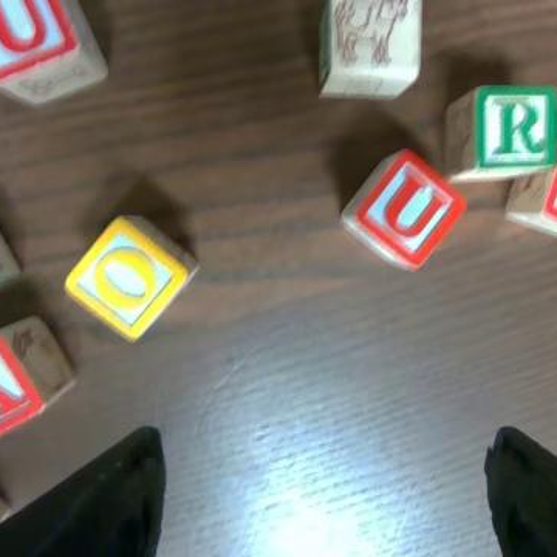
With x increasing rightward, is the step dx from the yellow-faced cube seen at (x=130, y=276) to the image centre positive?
Yes.

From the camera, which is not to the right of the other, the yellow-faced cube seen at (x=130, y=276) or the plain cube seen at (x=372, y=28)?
The yellow-faced cube.

